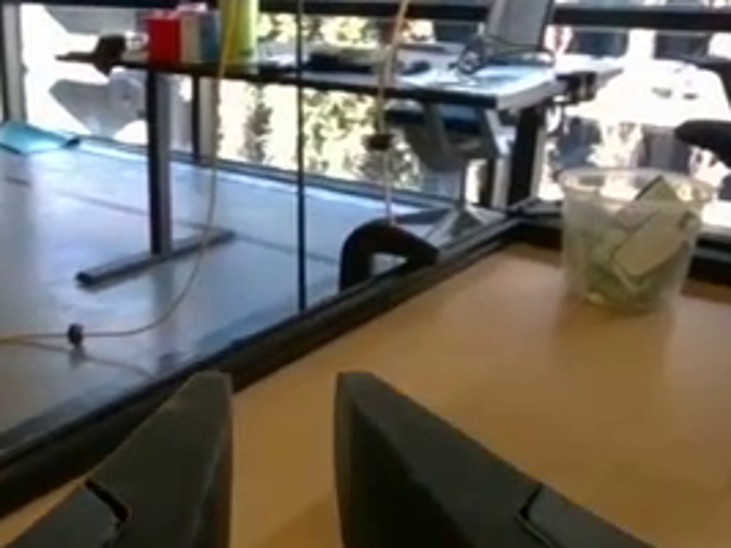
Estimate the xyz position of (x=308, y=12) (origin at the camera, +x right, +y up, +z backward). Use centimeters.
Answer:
(-24.1, 104.7, -356.0)

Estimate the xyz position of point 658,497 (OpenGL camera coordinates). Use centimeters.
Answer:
(13.7, -10.8, -46.7)

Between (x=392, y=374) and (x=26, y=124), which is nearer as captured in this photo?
(x=392, y=374)

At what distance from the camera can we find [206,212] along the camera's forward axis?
140.45 inches

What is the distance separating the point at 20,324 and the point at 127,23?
2.069 meters

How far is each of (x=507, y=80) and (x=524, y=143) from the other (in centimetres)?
19.7

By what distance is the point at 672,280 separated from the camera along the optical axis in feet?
2.290

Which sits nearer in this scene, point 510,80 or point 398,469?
point 398,469

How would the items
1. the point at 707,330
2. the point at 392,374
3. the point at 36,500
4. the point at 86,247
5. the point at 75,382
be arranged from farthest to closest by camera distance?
1. the point at 86,247
2. the point at 75,382
3. the point at 707,330
4. the point at 392,374
5. the point at 36,500

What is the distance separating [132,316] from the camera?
267.2 centimetres

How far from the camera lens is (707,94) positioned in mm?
2929

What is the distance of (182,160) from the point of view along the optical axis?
13.152 ft

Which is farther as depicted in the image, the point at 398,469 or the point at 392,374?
the point at 392,374

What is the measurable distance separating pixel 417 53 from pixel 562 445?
254.5 centimetres

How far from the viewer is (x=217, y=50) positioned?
7.767 feet

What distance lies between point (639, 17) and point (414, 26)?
78.4 centimetres

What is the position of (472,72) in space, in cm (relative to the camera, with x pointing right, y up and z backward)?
(27.7, 55.3, -253.0)

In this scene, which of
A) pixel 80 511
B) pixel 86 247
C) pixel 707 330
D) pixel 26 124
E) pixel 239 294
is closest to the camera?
pixel 80 511

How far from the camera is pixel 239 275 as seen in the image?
307.7cm

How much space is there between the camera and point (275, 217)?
3.573m

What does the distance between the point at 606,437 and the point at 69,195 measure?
365.9 cm

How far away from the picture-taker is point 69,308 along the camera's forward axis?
2.697 metres

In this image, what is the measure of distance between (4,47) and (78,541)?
497.0cm
